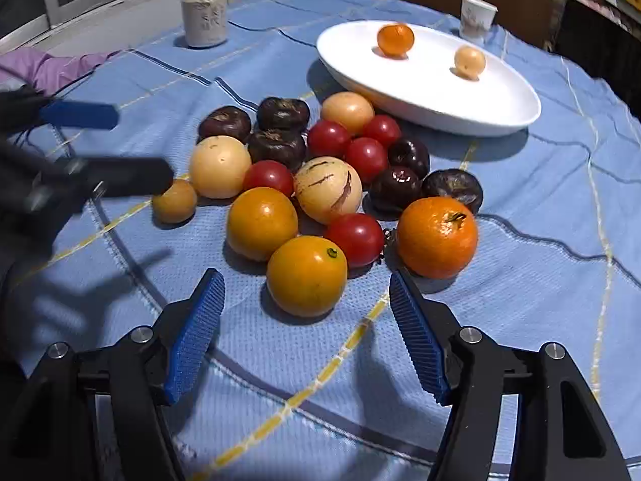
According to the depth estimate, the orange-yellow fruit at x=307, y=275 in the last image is thirteen centimetres from the camera.
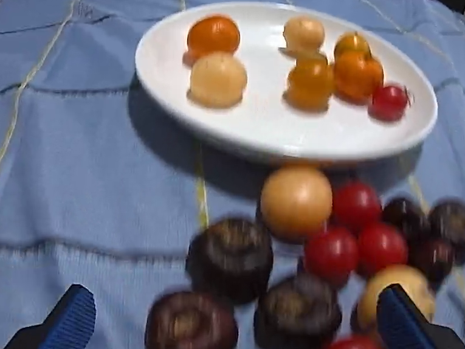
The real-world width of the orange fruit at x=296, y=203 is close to four centimetres.
